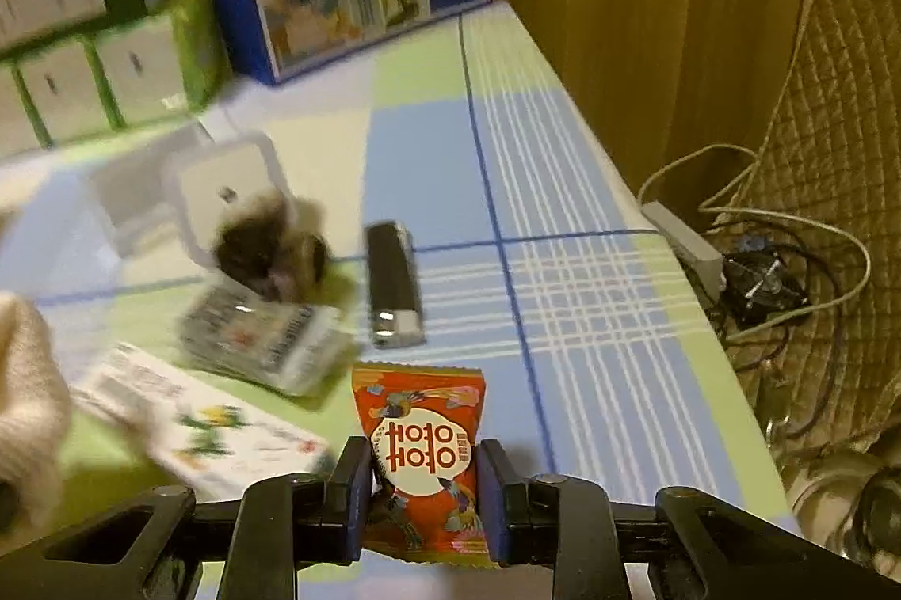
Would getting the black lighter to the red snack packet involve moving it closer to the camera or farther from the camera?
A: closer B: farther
A
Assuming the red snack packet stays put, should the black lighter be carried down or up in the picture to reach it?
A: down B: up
A
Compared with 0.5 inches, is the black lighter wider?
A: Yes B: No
A
